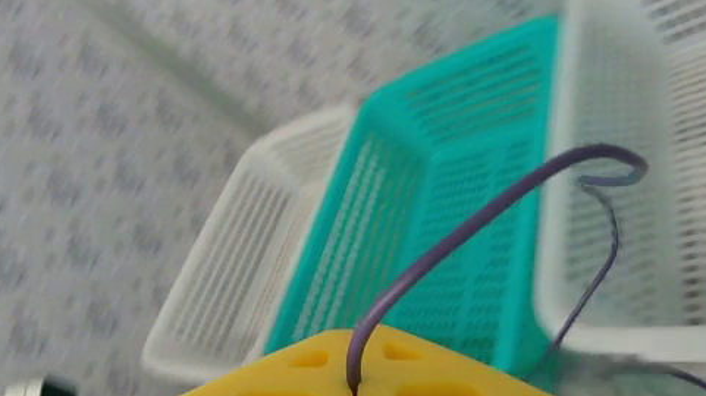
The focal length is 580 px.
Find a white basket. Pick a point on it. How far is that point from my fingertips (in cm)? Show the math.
Where the fingertips would meet: at (354, 356), depth ~ 9.3 cm
White basket: at (215, 323), depth ~ 76.0 cm
Ahead = object depth - fingertip depth = 76.0 - 9.3 = 66.7 cm
Right of the fingertips ~ -17.8 cm
Down from the fingertips ~ 20.9 cm
Straight-line distance = sqrt(ahead**2 + right**2 + down**2) = sqrt(66.7**2 + (-17.8)**2 + 20.9**2) = 72.1 cm
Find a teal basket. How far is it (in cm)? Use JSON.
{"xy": [445, 135], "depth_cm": 67.7}
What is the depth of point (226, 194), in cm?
82.9
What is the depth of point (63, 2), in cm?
79.1
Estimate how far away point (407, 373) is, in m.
0.075
